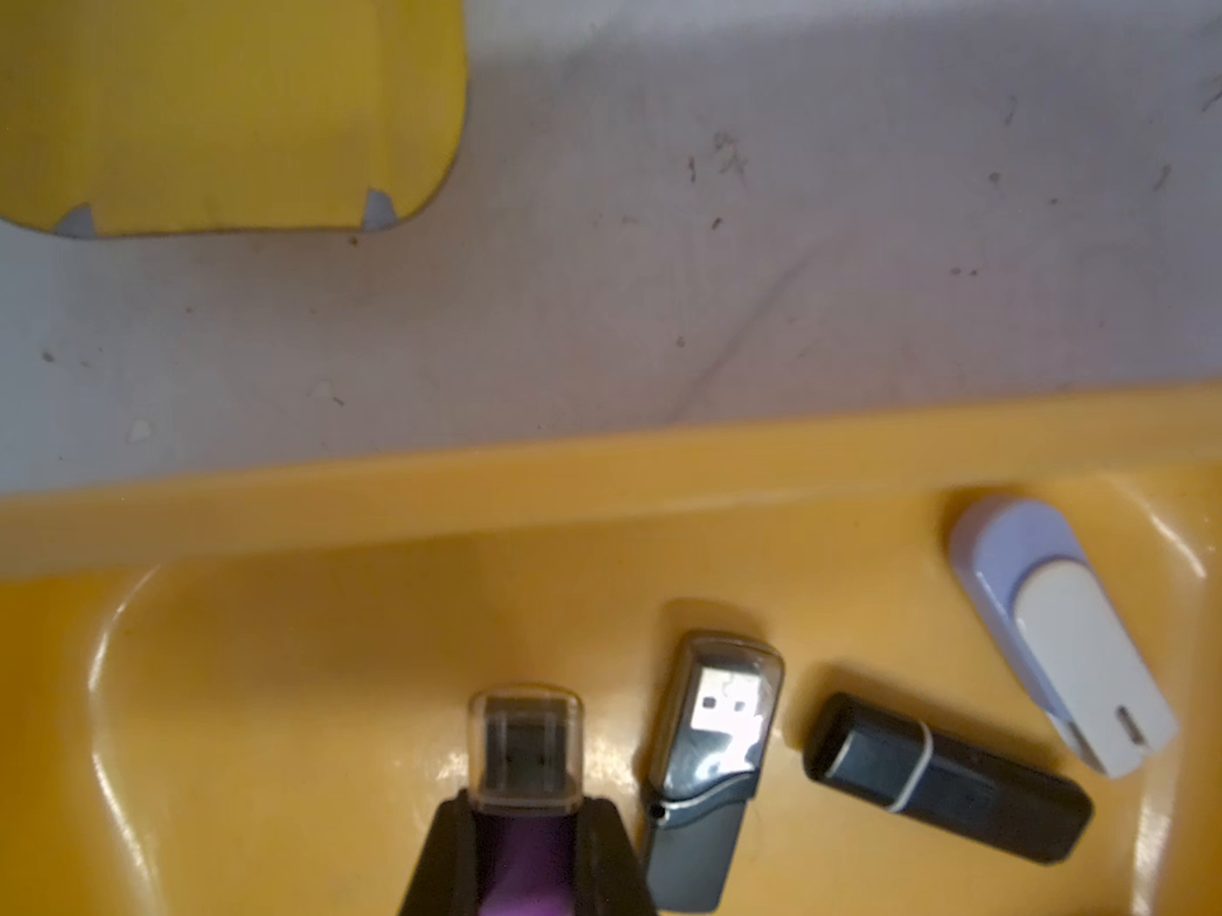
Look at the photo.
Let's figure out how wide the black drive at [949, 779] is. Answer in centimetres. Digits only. 1.7
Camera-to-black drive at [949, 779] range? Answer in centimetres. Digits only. 11.1
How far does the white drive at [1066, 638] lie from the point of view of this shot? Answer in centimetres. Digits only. 10.5
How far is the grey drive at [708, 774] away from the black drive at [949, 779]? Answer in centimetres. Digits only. 4.5
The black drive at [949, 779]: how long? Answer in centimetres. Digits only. 5.7
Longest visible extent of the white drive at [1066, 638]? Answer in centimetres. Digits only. 5.9
